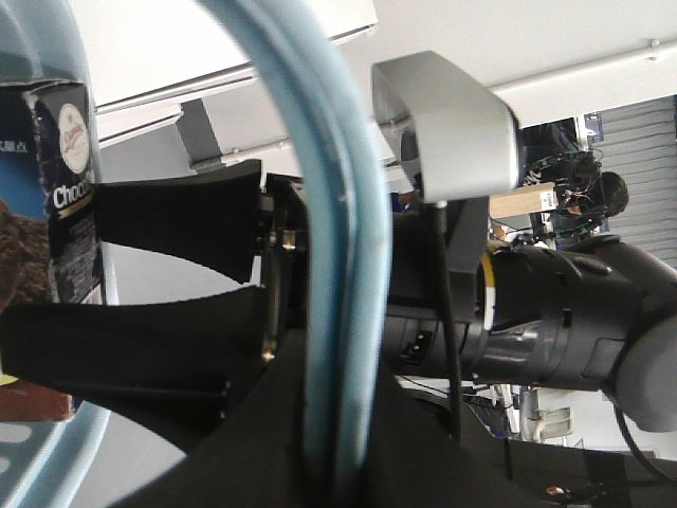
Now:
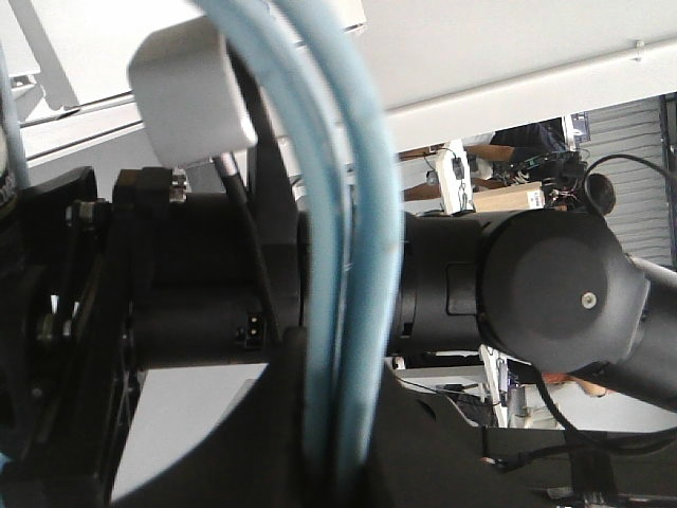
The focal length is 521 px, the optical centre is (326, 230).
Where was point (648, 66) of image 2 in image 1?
[665, 65]
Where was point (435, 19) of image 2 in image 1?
[447, 19]
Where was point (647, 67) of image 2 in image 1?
[664, 66]
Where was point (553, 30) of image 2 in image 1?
[567, 29]
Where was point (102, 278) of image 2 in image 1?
moved
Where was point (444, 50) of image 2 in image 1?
[456, 50]
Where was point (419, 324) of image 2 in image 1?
moved
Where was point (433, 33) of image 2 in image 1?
[445, 33]
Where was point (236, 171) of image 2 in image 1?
moved
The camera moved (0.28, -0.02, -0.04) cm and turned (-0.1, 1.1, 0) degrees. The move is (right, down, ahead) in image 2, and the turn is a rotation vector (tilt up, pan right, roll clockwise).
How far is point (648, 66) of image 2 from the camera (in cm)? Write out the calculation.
In image 1: (665, 65)
Lens distortion: small
With the camera's turn undone = (665, 65) rotated by (0.1, -1.1, 0) degrees = (651, 66)
Parallax in x = 651 − 648 = 3 px, too small to triangulate
Estimated depth ≈ 115.5 cm
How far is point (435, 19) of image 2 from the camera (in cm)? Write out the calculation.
In image 1: (447, 19)
Lens distortion: small
With the camera's turn undone = (447, 19) rotated by (0.1, -1.1, 0) degrees = (437, 19)
Parallax in x = 437 − 435 = 2 px, too small to triangulate
Estimated depth ≈ 120.0 cm
